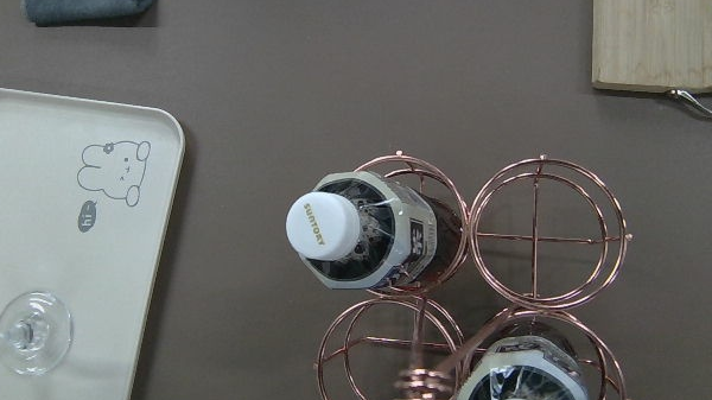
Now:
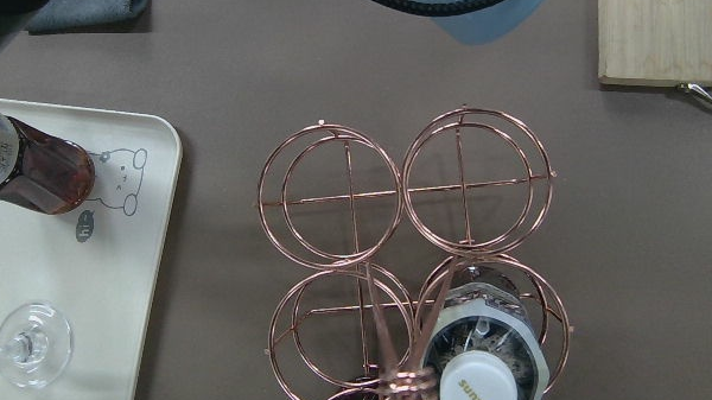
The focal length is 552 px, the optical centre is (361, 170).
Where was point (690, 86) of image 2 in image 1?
[678, 92]
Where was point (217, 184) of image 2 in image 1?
[219, 178]
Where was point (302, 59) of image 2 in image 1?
[304, 58]
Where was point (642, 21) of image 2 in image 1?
[635, 29]
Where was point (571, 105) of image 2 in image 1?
[565, 108]
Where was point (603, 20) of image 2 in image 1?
[597, 27]
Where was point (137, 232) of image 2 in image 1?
[139, 222]
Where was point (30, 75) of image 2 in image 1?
[35, 66]
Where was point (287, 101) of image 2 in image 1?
[290, 98]
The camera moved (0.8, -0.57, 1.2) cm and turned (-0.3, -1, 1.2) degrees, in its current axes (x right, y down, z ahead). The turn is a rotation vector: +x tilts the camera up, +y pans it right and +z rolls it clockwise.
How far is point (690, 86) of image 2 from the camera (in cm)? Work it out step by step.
Same point in image 1: (678, 92)
Lens distortion: small
With the camera's turn undone = (678, 92) rotated by (0.3, 1, -1.2) degrees = (689, 81)
Parallax in y = 81 − 86 = -5 px, too small to triangulate
Depth by eye ≈ 43.9 cm
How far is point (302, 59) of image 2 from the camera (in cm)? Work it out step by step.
Same point in image 1: (304, 58)
Lens distortion: small
With the camera's turn undone = (304, 58) rotated by (0.3, 1, -1.2) degrees = (311, 56)
Parallax in x = 311 − 302 = 9 px, too small to triangulate
Depth by eye ≈ 49.1 cm
